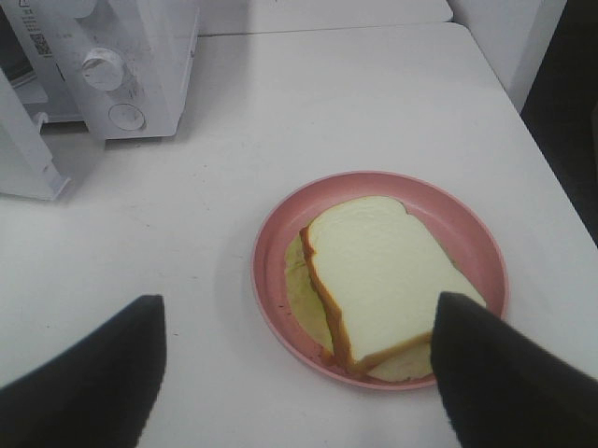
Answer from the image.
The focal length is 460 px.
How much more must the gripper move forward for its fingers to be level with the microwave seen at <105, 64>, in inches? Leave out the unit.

13.9

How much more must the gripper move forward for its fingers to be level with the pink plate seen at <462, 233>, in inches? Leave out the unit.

11.0

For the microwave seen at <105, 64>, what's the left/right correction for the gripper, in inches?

left by 6.8

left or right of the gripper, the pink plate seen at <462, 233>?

right

